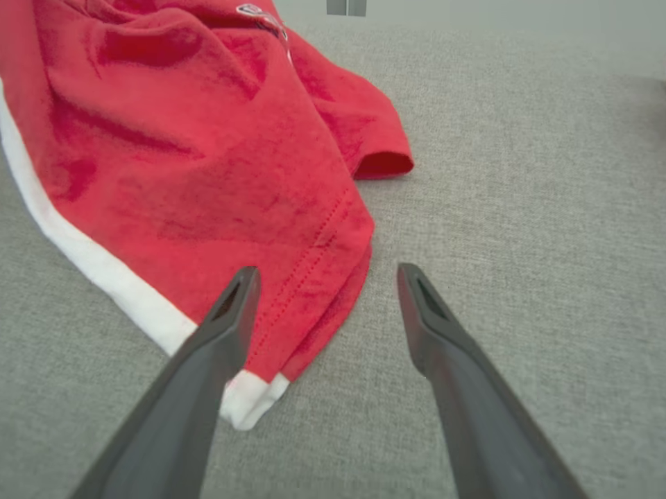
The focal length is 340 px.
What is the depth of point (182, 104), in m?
0.15
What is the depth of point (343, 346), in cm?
12.8
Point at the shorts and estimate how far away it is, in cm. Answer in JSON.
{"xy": [183, 139], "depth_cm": 14.3}
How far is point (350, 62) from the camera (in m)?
0.26
